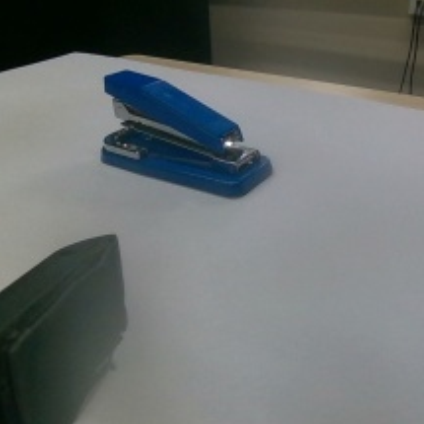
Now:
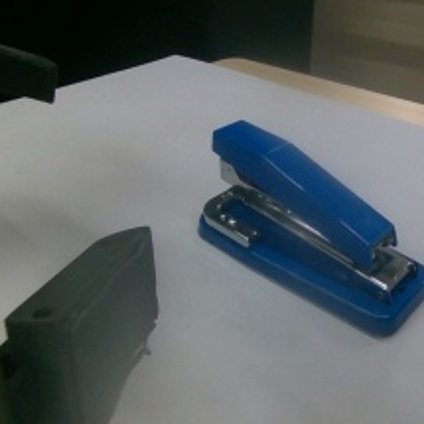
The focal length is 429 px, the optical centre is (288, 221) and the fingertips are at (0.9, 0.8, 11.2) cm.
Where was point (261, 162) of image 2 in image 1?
[141, 93]
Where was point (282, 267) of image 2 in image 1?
[165, 167]
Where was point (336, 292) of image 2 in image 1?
[200, 174]
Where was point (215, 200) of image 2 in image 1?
[113, 134]
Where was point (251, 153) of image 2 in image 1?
[133, 88]
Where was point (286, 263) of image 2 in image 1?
[168, 164]
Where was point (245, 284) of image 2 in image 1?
[137, 185]
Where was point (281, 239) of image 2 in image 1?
[163, 150]
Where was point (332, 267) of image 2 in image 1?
[200, 160]
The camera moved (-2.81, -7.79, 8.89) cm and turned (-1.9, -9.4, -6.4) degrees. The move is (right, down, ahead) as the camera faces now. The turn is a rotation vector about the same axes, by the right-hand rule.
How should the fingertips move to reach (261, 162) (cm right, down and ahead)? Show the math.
Match in image 1: (141, 93)
Lens distortion: small
With the camera's turn undone = (141, 93) rotated by (1.9, 9.4, 6.4) degrees = (230, 71)
Parallax in y = 71 − 162 = -91 px
Pixels from centre = 71 − 221 = -150 px
Depth = (focal length × move down − pixels from centre × move ahead) / parallax = (429 × (-7.79) − (-150) × 8.89) / (-91) = (-3341.91 − (-1333.5)) / (-91) = -2008.41 / (-91) = 22.1 cm
Right of the camera = (x − centre x) × depth / focal length = (261 − 288) × 22.1 / 429 = -1.4 cm
Down from the camera = (y − centre y) × depth / focal length = (162 − 221) × 22.1 / 429 = -3.0 cm
From the fingertips = (right, down, depth) − fingertips = (-1.4, -3.0, 22.1) − (0.9, 0.8, 11.2) = (-2.3, -3.8, 10.9) cm
Between the fingers? no
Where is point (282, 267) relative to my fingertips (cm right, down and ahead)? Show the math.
Match in image 1: (165, 167)
Lens distortion: small
With the camera's turn undone = (165, 167) rotated by (1.9, 9.4, 6.4) degrees = (245, 145)
Parallax in y = 145 − 267 = -122 px
Pixels from centre = 145 − 221 = -76 px
Depth = (focal length × move down − pixels from centre × move ahead) / parallax = (429 × (-7.79) − (-76) × 8.89) / (-122) = (-3341.91 − (-675.64)) / (-122) = -2666.27 / (-122) = 21.9 cm
Right of the camera = (x − centre x) × depth / focal length = (282 − 288) × 21.9 / 429 = -0.3 cm
Down from the camera = (y − centre y) × depth / focal length = (267 − 221) × 21.9 / 429 = 2.3 cm
From the fingertips = (right, down, depth) − fingertips = (-0.3, 2.3, 21.9) − (0.9, 0.8, 11.2) = (-1.2, 1.5, 10.7) cm
Between the fingers? no
